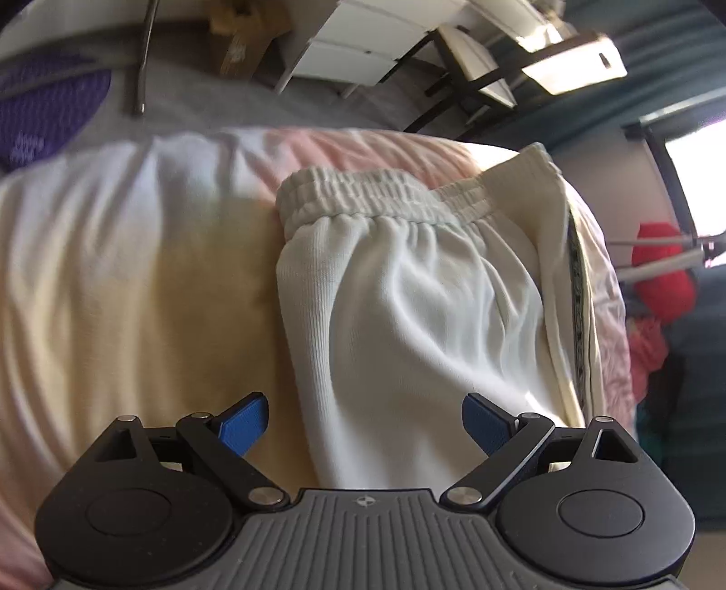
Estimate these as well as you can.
**Say the depth of the spot at pixel <123, 83>. [cm] Roughly is fine.**
63 cm

**Farther one, the spot at pixel <327, 52> or the spot at pixel <603, 98>?**
The spot at pixel <603, 98>

**Would the spot at pixel <248, 99> be more than 200 cm from the camera in this shot?**
No

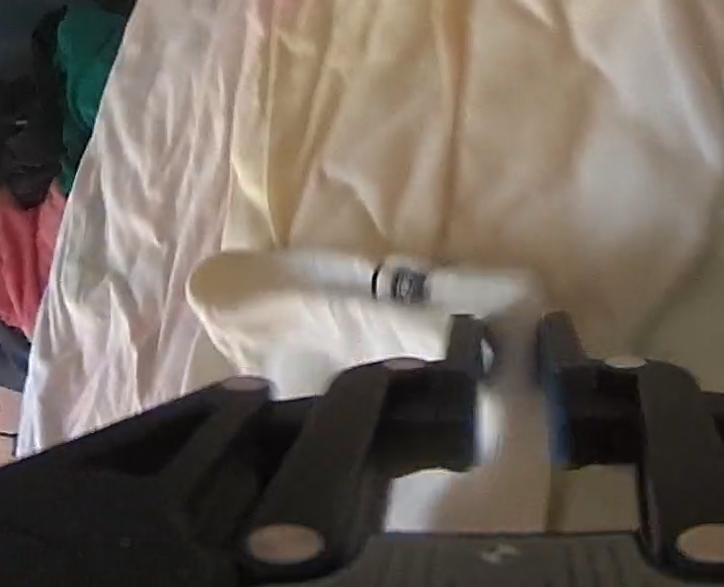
**Say the depth of the spot at pixel <690, 125>. [cm] Roughly is fine.**
18 cm

**Farther one, the spot at pixel <342, 246> or the spot at pixel <37, 171>?**
The spot at pixel <37, 171>

**Would the spot at pixel <278, 13> be more than 59 cm from the camera in this shot?**
No

